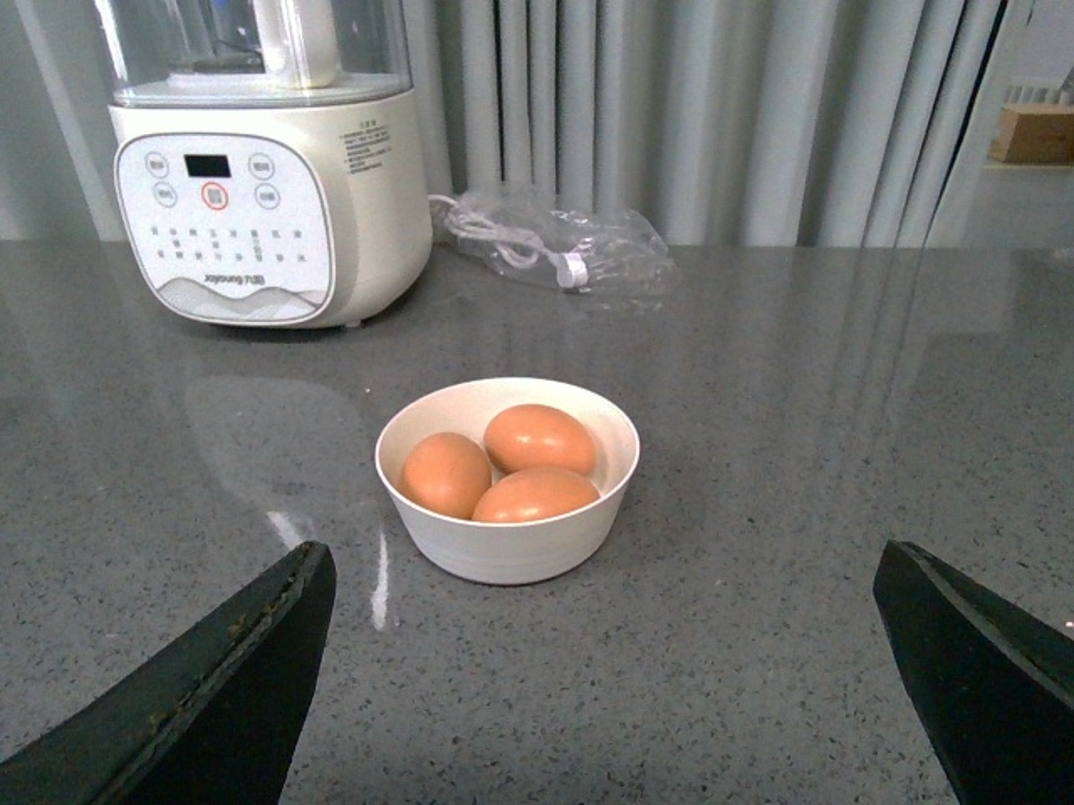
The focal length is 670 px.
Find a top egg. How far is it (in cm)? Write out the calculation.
Position in the image: (531, 435)
Endpoints: (484, 437), (593, 440)
Size in the image = √((593 − 484)² + (440 − 437)²) = 109 px
True size ≈ 5.4 cm
Distance from the camera = focal length × true size ÷ size in the image = 670 × 5.4 ÷ 109 = 33.2 cm
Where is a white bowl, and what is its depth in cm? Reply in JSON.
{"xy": [479, 552], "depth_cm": 26.9}
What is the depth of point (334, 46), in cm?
43.7
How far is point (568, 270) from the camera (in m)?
0.581
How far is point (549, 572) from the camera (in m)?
0.283
